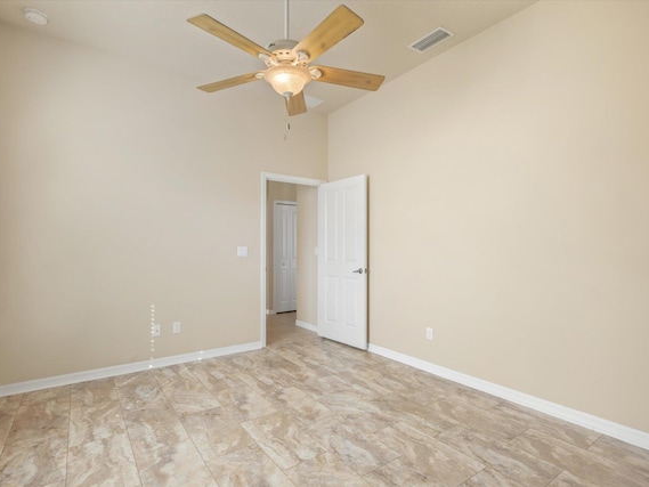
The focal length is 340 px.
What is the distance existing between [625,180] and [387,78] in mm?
2488

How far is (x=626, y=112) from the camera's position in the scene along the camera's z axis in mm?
2200

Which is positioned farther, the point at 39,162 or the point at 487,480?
the point at 39,162

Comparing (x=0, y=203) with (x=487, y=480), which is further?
(x=0, y=203)

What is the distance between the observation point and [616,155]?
2242 mm

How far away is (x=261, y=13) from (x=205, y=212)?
208 cm

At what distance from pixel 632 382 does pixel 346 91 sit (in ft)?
12.4

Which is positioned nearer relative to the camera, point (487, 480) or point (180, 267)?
point (487, 480)

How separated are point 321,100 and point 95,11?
7.98ft

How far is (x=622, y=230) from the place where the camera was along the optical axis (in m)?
2.22

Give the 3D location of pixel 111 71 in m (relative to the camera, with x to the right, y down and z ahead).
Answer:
(-2.09, -1.69, 3.35)

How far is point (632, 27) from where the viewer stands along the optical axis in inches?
85.5

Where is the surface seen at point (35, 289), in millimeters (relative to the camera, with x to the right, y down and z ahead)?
(-2526, 400, 3008)

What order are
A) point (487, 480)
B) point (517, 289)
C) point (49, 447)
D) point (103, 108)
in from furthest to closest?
1. point (103, 108)
2. point (517, 289)
3. point (49, 447)
4. point (487, 480)

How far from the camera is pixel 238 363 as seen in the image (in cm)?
369

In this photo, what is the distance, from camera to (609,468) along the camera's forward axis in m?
1.92

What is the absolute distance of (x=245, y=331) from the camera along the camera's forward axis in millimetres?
4128

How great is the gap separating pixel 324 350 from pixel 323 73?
3106 mm

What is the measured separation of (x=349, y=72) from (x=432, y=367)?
9.17ft

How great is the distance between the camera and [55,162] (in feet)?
10.1

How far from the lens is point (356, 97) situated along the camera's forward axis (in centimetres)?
432

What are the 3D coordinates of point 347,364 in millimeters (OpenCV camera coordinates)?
(248, 1307, 3661)

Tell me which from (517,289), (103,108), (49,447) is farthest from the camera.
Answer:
(103,108)
